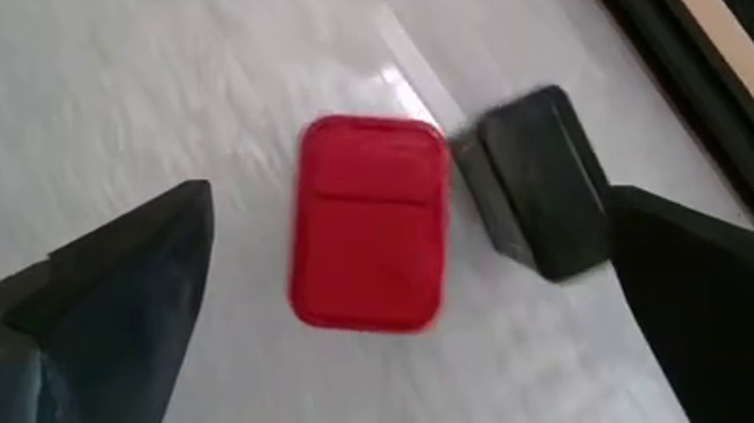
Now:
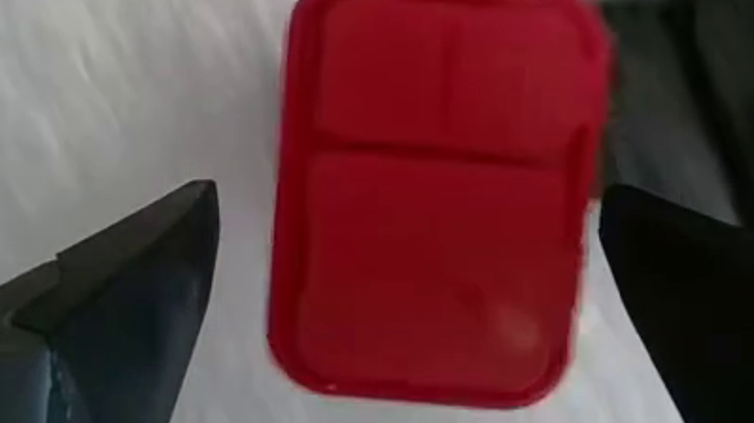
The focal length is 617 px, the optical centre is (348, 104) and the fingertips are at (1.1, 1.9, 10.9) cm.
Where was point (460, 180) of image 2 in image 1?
[383, 213]
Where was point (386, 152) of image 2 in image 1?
[347, 200]
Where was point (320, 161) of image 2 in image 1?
[316, 205]
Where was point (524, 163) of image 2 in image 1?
[414, 203]
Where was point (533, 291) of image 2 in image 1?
[422, 268]
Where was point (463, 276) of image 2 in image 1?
[387, 261]
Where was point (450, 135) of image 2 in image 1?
[379, 190]
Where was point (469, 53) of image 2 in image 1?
[384, 153]
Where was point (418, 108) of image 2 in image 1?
[361, 179]
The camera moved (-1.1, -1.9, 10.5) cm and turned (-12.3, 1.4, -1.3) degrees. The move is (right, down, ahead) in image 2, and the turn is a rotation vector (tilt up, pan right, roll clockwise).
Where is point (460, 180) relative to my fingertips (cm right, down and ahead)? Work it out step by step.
Match in image 1: (383, 213)
Lens distortion: small
Without the rotation = (383, 213) rotated by (12.3, -1.4, 1.3) degrees = (366, 80)
Shift in y = 80 − 180 = -100 px
Pixels from centre = 80 − 104 = -24 px
Depth = (focal length × move down − pixels from centre × move ahead) / shift = (617 × (-1.9) − (-24) × 10.5) / (-100) = (-1172.3 − (-252)) / (-100) = -920.3 / (-100) = 9.2 cm
Right of the camera = (x − centre x) × depth / focal length = (460 − 348) × 9.2 / 617 = 1.7 cm
Down from the camera = (y − centre y) × depth / focal length = (180 − 104) × 9.2 / 617 = 1.1 cm
From the fingertips = (right, down, depth) − fingertips = (1.7, 1.1, 9.2) − (1.1, 1.9, 10.9) = (0.6, -0.8, -1.7) cm
Would the fingertips close on that exact spot? maybe
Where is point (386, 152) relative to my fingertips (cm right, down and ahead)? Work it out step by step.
Match in image 1: (347, 200)
Lens distortion: small
Without the rotation = (347, 200) rotated by (12.3, -1.4, 1.3) degrees = (331, 67)
Shift in y = 67 − 152 = -85 px
Pixels from centre = 67 − 104 = -37 px
Depth = (focal length × move down − pixels from centre × move ahead) / shift = (617 × (-1.9) − (-37) × 10.5) / (-85) = (-1172.3 − (-388.5)) / (-85) = -783.8 / (-85) = 9.2 cm
Right of the camera = (x − centre x) × depth / focal length = (386 − 348) × 9.2 / 617 = 0.6 cm
Down from the camera = (y − centre y) × depth / focal length = (152 − 104) × 9.2 / 617 = 0.7 cm
From the fingertips = (right, down, depth) − fingertips = (0.6, 0.7, 9.2) − (1.1, 1.9, 10.9) = (-0.5, -1.2, -1.7) cm
Would the fingertips close on that exact spot? maybe
